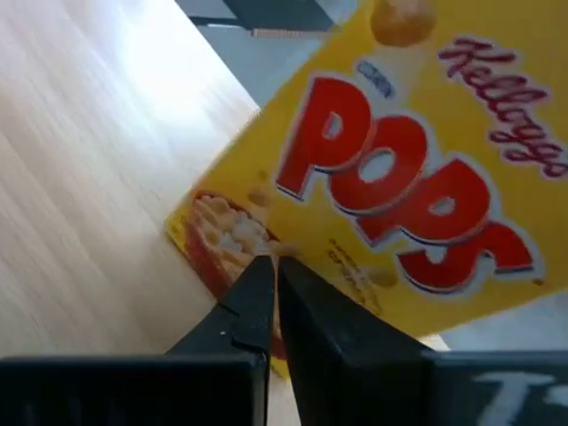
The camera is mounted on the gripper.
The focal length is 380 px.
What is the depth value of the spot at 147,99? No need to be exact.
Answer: around 0.17 metres
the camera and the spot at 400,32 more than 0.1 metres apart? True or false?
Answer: false
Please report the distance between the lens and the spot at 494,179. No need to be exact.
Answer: around 0.08 metres
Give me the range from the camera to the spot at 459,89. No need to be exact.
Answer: around 0.08 metres
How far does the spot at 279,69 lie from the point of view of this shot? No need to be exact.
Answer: around 2.25 metres
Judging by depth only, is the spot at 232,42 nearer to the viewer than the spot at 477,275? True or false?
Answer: false
